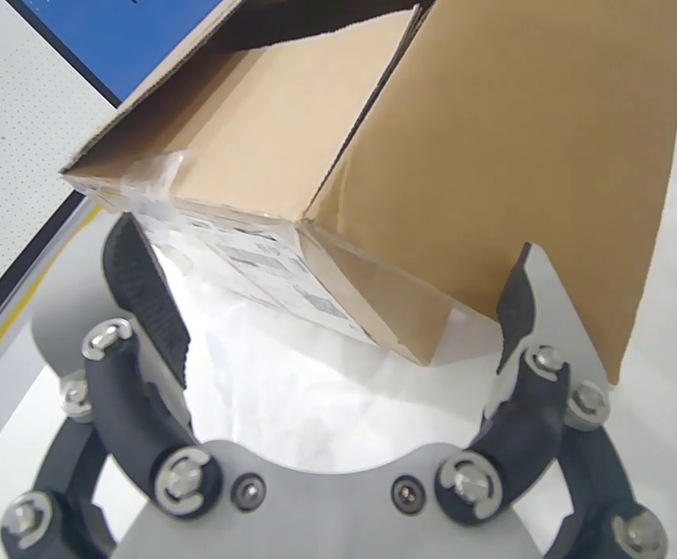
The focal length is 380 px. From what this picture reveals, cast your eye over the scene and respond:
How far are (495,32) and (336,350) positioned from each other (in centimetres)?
21.4

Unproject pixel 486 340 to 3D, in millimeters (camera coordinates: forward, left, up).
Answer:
(241, -90, -37)

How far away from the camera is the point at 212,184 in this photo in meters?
0.16

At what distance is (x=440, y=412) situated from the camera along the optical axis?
23.3 centimetres

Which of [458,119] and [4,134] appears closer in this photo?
[458,119]

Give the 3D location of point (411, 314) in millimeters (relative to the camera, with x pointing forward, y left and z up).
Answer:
(191, -36, -17)

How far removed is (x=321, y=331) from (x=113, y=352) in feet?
0.73

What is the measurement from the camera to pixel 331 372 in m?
0.27

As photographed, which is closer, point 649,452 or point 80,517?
point 80,517

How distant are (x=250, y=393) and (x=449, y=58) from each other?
256 millimetres

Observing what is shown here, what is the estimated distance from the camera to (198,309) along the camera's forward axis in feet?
1.19

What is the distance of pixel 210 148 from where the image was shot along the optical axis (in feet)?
0.57

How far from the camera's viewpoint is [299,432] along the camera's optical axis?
0.866 feet

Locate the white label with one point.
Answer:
[228, 251]

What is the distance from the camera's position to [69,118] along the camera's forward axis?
6.396ft

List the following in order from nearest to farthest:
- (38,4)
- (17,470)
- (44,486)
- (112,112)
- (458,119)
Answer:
(44,486) → (458,119) → (17,470) → (38,4) → (112,112)

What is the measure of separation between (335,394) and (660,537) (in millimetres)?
206

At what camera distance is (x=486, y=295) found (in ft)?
0.42
